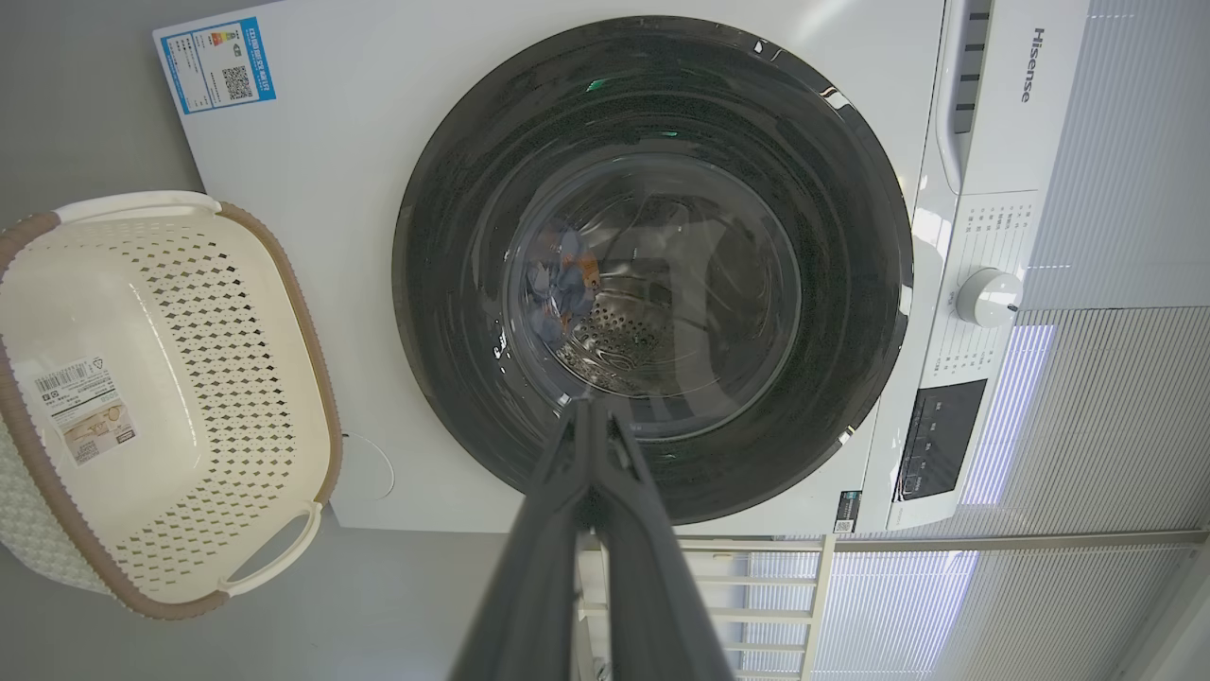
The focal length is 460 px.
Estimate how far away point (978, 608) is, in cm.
150.0
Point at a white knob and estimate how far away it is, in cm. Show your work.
Location: (983, 298)
Endpoints: (978, 325), (998, 268)
Apparent size = sqrt((998 - 978)^2 + (325 - 268)^2) = 60 px
Physical size: about 5.2 cm
Depth = focal length * physical size / apparent size = 460 * 5.2 / 60 = 39.9 cm
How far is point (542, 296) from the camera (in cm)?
52.4
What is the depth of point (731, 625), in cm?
146.7
